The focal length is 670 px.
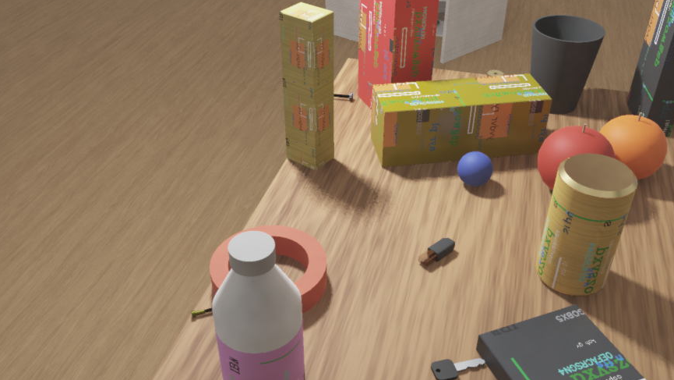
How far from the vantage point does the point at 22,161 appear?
1.969 m

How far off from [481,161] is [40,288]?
3.896 feet

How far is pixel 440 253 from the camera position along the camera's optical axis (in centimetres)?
66.1

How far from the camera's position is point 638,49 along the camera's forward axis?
260.9 centimetres

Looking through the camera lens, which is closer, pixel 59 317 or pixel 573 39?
pixel 573 39

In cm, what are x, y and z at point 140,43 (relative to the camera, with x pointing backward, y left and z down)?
(-264.9, 77.5, -57.8)

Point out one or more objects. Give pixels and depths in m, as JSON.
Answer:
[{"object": "cup", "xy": [564, 58], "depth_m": 0.848}, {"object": "can", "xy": [584, 223], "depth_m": 0.575}, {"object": "bottle", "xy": [259, 319], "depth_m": 0.434}, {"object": "ball", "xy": [474, 168], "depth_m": 0.745}]

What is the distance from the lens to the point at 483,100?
780 mm

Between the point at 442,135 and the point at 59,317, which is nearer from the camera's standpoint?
the point at 442,135

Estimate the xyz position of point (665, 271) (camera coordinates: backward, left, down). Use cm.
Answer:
(-65.5, -32.3, 8.0)

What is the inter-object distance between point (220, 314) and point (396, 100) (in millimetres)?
411

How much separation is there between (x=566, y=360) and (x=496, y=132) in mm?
330

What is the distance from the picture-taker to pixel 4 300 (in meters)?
1.510

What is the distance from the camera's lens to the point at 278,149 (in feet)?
6.633

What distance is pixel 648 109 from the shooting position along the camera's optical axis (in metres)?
0.844

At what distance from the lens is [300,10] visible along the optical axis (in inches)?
28.03

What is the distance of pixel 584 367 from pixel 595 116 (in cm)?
46.4

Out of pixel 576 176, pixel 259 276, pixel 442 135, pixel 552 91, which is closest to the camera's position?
pixel 259 276
